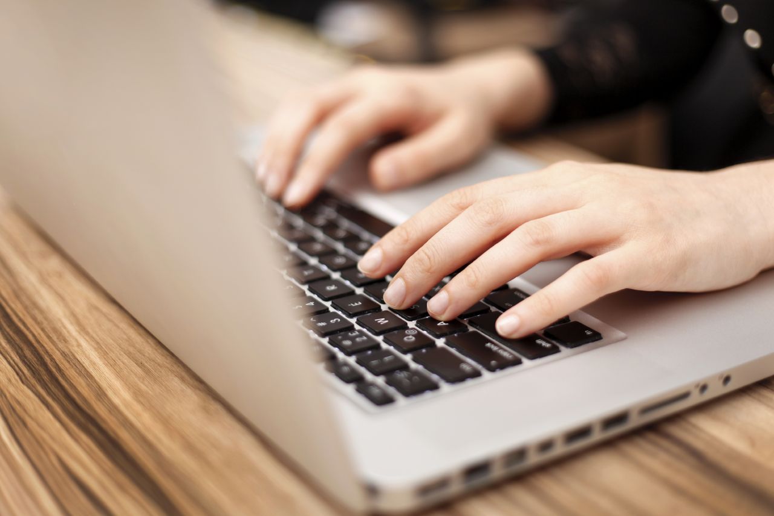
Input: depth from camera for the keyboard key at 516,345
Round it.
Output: 18 inches
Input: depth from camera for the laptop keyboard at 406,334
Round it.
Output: 18 inches
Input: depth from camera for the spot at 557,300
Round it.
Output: 18 inches
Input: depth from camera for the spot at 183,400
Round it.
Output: 18 inches
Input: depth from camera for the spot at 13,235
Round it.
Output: 23 inches
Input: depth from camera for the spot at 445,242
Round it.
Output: 19 inches
